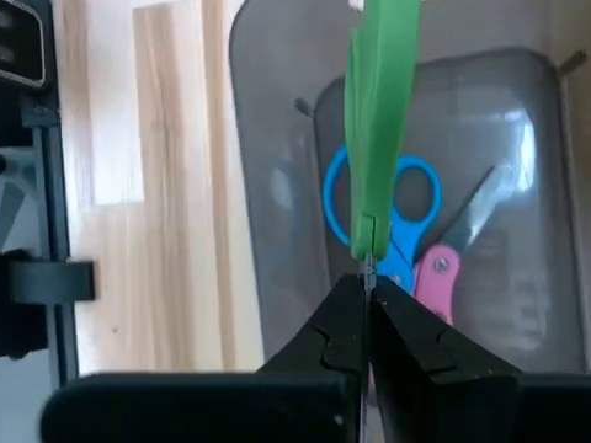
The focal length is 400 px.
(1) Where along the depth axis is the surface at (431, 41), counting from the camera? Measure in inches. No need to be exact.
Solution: 8 in
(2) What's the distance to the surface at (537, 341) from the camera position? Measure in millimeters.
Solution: 184 mm
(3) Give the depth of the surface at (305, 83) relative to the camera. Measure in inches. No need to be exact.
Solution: 8 in
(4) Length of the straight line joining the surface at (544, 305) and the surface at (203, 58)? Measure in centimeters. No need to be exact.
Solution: 22 cm
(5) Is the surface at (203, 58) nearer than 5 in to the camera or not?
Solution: nope
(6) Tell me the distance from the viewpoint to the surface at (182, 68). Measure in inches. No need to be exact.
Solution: 9 in
